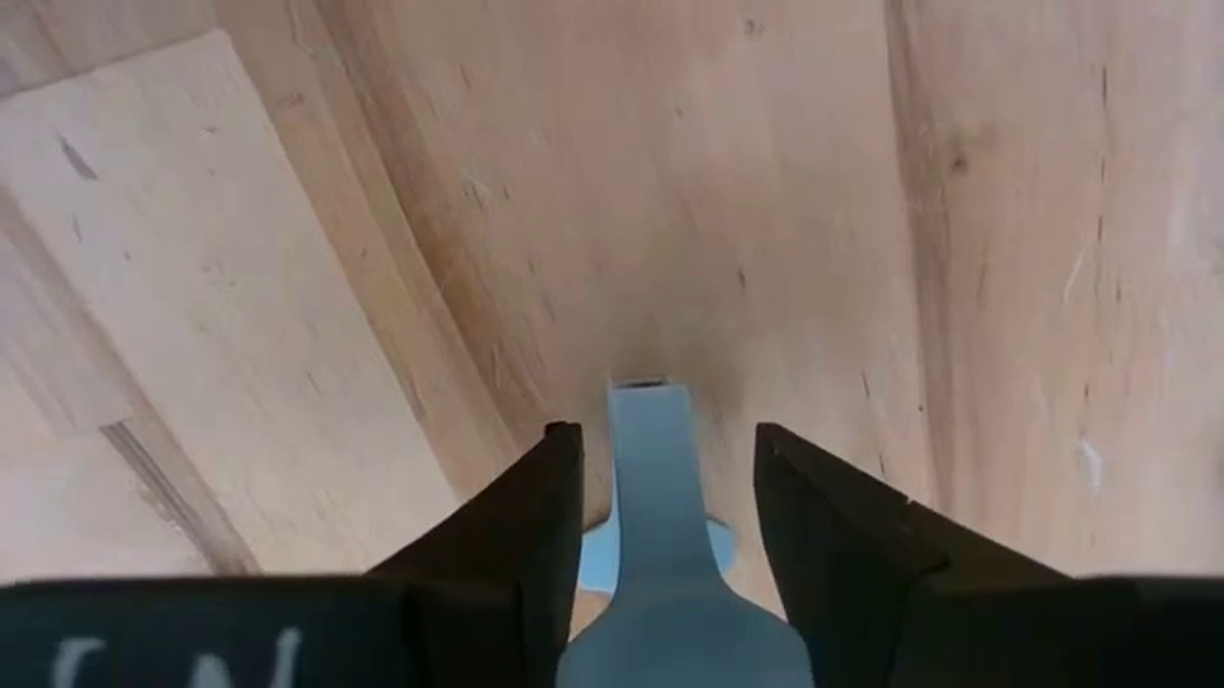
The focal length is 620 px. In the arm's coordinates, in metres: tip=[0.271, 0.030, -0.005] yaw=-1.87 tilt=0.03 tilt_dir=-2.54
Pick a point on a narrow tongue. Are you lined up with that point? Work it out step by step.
Narrow tongue: at (641, 409)
Going straight down, the gripper lands at: (674, 458)
Error right in the image ≈ -0.007 m
Error up in the image ≈ 0.012 m
Image right, in the arm's axes = (cos(yaw), sin(yaw)) = (cos(-1.87), sin(-1.87)) = (-0.295, -0.956)
Image up, in the arm's axes = (-sin(yaw), cos(yaw)) = (0.956, -0.295)
Move = error right · image right + error up · image up = -0.007 · (-0.295, -0.956) + 0.012 · (0.956, -0.295) = (0.014, 0.003) m
Goal = tip + move = (0.271, 0.030) + (0.014, 0.003) = (0.285, 0.033) m
Length of the move = √(0.014² + 0.003²) = 0.014 m
Lined up (within 0.02 m)? 0.014 < 0.02, so yes
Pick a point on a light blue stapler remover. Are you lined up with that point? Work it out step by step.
Light blue stapler remover: at (649, 486)
Going straight down, the gripper lands at: (674, 458)
Error right in the image ≈ -0.006 m
Error up in the image ≈ 0.005 m, after correcting for the viewing angle (in raw pixels, the point is below the landing spot)
Image right, in the arm's axes = (cos(yaw), sin(yaw)) = (cos(-1.87), sin(-1.87)) = (-0.295, -0.956)
Image up, in the arm's axes = (-sin(yaw), cos(yaw)) = (0.956, -0.295)
Move = error right · image right + error up · image up = -0.006 · (-0.295, -0.956) + 0.005 · (0.956, -0.295) = (0.007, 0.004) m
Goal = tip + move = (0.271, 0.030) + (0.007, 0.004) = (0.278, 0.034) m
Length of the move = √(0.007² + 0.004²) = 0.008 m
Lined up (within 0.02 m)? 0.008 < 0.02, so yes
